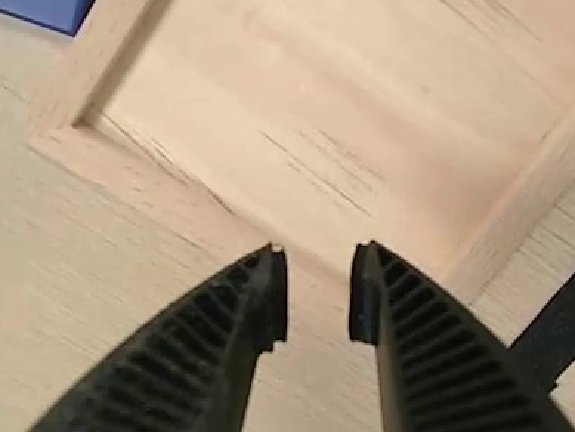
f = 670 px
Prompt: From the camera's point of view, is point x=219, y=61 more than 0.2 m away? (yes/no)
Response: No.

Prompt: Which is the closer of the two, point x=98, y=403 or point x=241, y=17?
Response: Point x=98, y=403.

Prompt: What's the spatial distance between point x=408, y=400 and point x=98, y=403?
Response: 0.042 m.

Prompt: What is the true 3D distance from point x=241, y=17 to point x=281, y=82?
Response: 0.019 m.

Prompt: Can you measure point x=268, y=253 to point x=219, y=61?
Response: 0.062 m.

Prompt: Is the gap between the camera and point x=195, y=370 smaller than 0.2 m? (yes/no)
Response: Yes.

